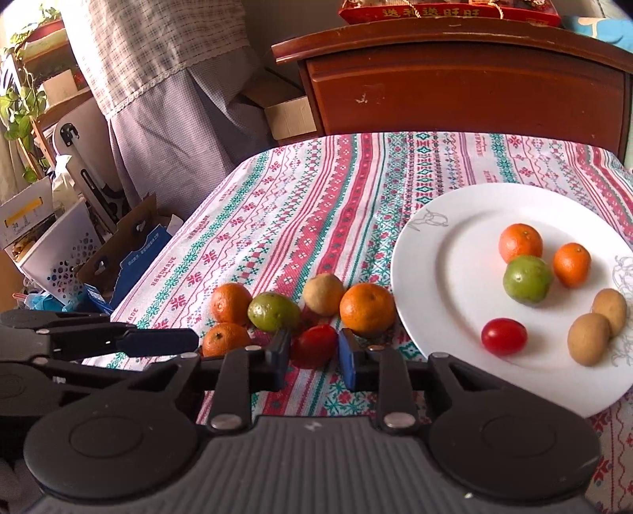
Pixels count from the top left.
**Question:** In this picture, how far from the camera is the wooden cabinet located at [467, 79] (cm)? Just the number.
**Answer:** 25.3

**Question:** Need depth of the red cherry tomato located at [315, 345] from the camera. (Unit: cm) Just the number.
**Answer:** 14.3

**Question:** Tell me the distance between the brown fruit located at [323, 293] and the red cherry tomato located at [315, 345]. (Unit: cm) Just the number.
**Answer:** 4.5

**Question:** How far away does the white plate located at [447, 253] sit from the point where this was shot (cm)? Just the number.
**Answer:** 19.3

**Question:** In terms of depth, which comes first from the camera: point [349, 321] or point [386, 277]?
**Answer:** point [349, 321]

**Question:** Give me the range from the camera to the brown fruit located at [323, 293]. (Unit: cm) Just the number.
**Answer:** 18.2

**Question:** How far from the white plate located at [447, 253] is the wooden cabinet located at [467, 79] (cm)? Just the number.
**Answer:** 22.9

